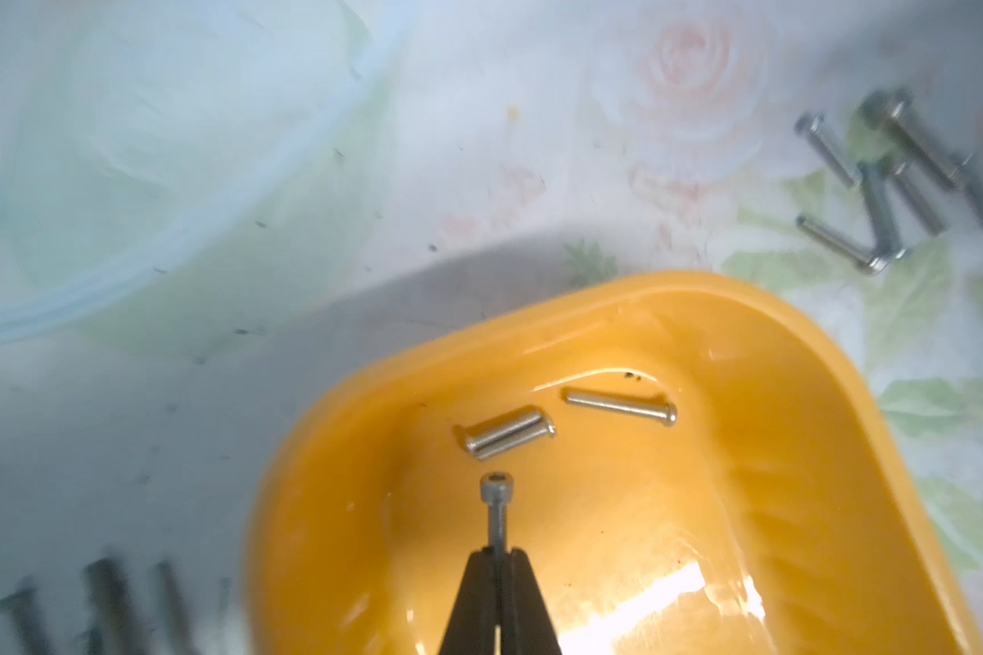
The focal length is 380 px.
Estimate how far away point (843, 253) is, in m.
0.164
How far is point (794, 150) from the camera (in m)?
0.171
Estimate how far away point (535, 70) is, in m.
0.180
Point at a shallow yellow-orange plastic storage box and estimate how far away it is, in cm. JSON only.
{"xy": [737, 531], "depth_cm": 14.8}
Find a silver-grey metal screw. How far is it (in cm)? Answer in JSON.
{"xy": [812, 127], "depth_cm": 17.2}
